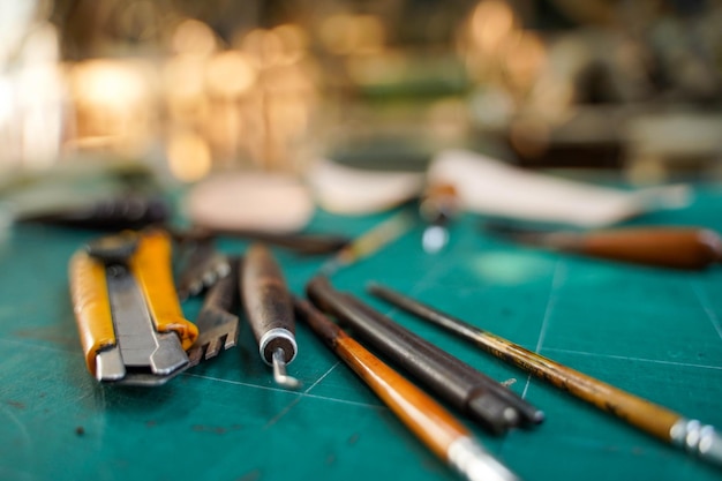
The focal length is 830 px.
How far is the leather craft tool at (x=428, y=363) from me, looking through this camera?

11.0 in, roughly.

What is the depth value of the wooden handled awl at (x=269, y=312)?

About 12.1 in.

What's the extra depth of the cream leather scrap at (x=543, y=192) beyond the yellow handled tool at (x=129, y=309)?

It's 12.2 in farther away.

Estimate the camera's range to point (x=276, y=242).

19.6 in, roughly.

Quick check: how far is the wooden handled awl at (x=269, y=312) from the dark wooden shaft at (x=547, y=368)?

Looks like 4.0 in.

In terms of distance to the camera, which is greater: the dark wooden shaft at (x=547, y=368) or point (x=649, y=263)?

It would be point (x=649, y=263).

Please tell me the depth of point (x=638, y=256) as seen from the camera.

17.6 in, roughly.

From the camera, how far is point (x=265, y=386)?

About 11.5 in.

